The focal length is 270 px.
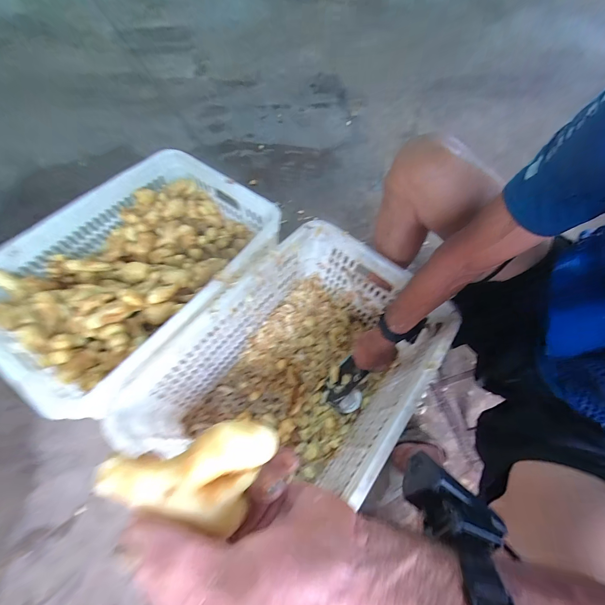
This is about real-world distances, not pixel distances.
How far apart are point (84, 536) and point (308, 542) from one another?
69.9cm

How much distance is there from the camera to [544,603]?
0.157 meters

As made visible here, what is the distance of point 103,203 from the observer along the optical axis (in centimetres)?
61.1

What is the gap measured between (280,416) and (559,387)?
0.515 meters

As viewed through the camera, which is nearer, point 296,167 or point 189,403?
point 189,403

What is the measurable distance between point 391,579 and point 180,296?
55.5 centimetres

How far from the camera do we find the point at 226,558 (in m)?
0.128

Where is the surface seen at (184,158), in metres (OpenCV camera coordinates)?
(-0.283, -0.348, 0.661)

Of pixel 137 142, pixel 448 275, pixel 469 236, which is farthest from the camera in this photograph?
pixel 137 142

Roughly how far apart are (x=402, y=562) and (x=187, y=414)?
1.969 feet

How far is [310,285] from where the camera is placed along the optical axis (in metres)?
0.744

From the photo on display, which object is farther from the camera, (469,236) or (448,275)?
(448,275)

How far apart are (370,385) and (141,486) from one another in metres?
0.623

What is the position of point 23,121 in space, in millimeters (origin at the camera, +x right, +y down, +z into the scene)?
(-1014, -657, 999)

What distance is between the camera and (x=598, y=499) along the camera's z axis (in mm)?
280

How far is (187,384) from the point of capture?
56.1cm

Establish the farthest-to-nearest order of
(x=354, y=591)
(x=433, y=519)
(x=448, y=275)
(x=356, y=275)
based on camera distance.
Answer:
(x=356, y=275)
(x=448, y=275)
(x=433, y=519)
(x=354, y=591)

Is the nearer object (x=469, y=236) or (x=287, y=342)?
(x=469, y=236)

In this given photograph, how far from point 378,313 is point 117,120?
4.177 ft

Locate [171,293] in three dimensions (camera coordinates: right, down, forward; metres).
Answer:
(-0.266, -0.019, 0.558)

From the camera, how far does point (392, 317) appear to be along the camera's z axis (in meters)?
0.505

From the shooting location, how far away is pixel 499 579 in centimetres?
15.7

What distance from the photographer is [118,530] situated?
55.3cm
